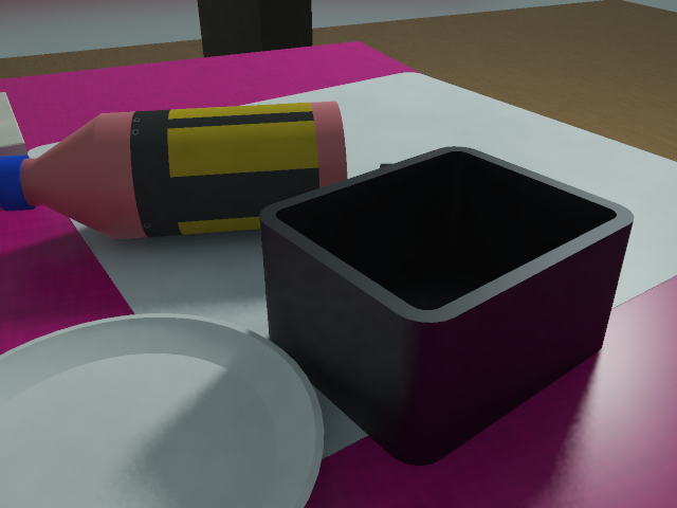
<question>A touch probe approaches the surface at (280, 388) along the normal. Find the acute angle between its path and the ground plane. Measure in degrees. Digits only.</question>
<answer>60</answer>
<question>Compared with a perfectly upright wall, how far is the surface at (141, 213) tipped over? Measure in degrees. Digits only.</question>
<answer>12</answer>
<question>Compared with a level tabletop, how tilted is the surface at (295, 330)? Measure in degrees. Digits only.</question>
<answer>90</answer>
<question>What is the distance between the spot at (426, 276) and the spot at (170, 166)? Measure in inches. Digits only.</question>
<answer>6</answer>
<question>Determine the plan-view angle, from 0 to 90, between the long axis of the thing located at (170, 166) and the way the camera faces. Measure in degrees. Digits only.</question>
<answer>82</answer>
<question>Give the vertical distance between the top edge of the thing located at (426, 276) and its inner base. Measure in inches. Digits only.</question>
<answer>2</answer>
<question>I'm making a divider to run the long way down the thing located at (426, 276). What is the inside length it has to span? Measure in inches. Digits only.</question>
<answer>4</answer>
